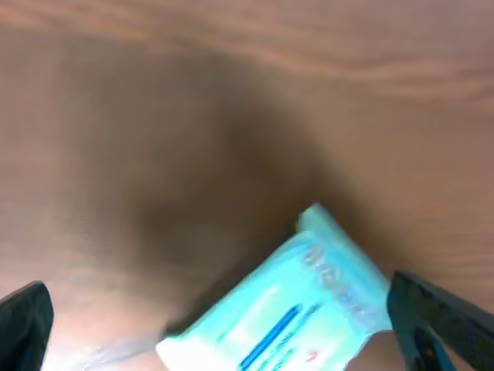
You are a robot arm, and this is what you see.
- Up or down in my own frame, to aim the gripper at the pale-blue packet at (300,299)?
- The gripper should go down.
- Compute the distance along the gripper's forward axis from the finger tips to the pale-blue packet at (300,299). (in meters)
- Close to 0.077 m.
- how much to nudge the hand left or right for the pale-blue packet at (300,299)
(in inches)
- About 2.0 in to the right, I think.
